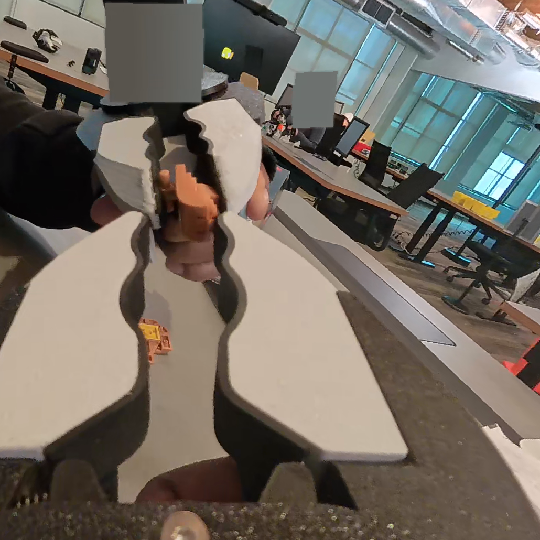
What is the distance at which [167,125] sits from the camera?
0.707 ft

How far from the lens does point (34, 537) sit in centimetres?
4.6

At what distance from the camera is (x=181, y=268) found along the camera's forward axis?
250 mm

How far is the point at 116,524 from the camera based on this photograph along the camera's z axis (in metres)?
0.050

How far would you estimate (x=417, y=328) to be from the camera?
0.614 m

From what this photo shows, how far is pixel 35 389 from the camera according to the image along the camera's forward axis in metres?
0.065

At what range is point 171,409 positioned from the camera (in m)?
0.259

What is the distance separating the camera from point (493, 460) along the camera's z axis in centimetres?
7.3

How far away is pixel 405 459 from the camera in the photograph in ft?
0.230
